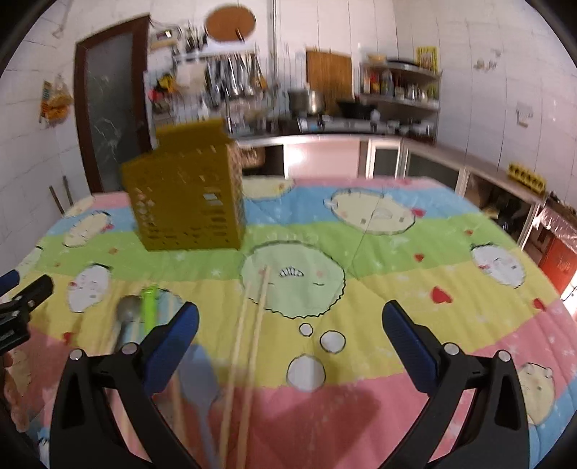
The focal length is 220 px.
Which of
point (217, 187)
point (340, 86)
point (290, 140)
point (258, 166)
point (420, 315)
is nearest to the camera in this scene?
point (420, 315)

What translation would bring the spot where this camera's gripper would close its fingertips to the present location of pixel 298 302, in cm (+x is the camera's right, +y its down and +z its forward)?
(0.8, 2.5, 7.6)

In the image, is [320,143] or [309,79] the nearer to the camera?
[320,143]

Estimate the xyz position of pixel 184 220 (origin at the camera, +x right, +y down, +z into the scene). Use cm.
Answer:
(-13.2, -2.0, 25.8)

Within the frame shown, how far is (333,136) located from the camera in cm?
114.6

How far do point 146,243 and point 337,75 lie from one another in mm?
1878

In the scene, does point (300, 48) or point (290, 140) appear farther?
point (300, 48)

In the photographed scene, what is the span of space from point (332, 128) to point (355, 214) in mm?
1060

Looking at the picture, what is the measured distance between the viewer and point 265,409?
0.392ft

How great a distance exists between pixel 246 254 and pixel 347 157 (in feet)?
4.149

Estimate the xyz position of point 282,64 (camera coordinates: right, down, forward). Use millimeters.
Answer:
(-49, -1270, 1277)

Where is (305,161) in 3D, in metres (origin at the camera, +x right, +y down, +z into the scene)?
(0.097, -0.436, 1.241)

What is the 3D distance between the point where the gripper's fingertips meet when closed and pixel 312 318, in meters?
0.072

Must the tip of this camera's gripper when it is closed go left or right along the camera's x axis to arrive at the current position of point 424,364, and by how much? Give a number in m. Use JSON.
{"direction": "right", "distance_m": 0.048}

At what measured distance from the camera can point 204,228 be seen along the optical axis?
266 millimetres

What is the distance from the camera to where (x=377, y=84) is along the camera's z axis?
1.502 metres

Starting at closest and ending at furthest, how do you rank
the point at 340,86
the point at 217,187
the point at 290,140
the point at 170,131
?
the point at 217,187 < the point at 170,131 < the point at 290,140 < the point at 340,86

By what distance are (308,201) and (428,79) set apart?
199.4cm

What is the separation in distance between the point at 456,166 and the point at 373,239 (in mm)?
1211

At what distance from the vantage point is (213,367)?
14.6 cm

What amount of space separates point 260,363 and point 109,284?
224mm

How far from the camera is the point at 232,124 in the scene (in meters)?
1.376

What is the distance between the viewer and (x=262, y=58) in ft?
3.949

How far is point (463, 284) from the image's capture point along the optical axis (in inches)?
7.59

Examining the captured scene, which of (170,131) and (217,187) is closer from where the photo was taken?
(217,187)

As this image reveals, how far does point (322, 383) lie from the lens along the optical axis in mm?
136

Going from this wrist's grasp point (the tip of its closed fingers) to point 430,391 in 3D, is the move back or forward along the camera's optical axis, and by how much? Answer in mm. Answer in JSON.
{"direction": "back", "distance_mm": 79}
